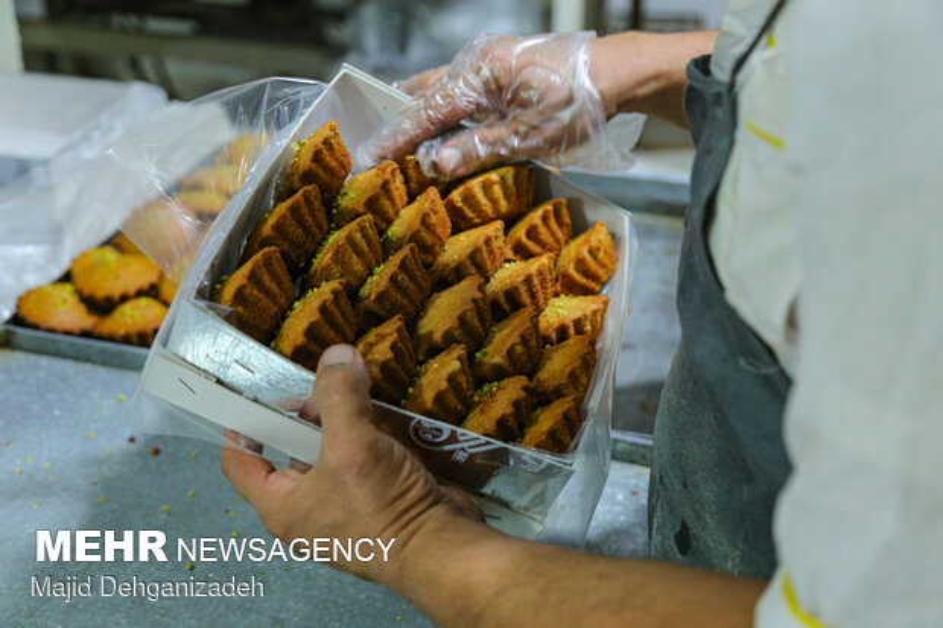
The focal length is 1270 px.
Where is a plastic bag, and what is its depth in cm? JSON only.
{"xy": [271, 383], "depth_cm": 57.6}
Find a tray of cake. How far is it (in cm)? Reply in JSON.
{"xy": [414, 309], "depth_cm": 64.7}
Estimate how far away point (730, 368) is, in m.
0.512
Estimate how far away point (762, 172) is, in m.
0.465
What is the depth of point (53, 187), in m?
0.936
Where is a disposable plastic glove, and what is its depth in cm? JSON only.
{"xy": [504, 108], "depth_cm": 73.3}
